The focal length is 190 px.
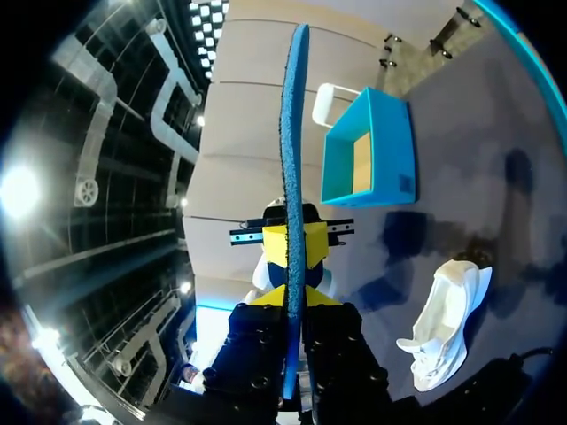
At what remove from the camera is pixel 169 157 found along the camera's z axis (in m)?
4.41

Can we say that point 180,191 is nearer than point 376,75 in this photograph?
No

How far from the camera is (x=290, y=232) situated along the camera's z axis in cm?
8.5

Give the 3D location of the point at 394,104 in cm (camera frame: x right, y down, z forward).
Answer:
(27.2, -31.2, 39.4)

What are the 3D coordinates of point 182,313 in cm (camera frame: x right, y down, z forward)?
(-409.1, 344.4, 512.1)

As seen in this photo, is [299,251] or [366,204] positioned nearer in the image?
[299,251]

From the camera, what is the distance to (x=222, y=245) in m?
1.71

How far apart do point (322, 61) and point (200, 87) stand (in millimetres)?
4524

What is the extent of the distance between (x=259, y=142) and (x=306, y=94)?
2.376ft

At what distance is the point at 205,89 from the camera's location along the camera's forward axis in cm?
411.8

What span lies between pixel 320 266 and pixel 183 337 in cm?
732.0

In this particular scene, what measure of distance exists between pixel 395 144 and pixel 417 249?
0.854 feet

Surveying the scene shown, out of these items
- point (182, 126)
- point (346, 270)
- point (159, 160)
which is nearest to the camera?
point (346, 270)

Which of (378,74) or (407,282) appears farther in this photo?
(378,74)

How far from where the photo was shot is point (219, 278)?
192.4 cm

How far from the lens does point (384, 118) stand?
38.4cm

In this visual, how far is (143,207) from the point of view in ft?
11.90

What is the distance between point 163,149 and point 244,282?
4589 millimetres

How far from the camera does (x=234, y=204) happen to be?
165.9cm

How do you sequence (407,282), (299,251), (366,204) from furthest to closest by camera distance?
1. (366,204)
2. (407,282)
3. (299,251)

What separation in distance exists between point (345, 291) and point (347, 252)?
16.9cm

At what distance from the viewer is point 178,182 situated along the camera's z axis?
5014mm

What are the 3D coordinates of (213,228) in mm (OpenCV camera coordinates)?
(-762, 103, 1611)
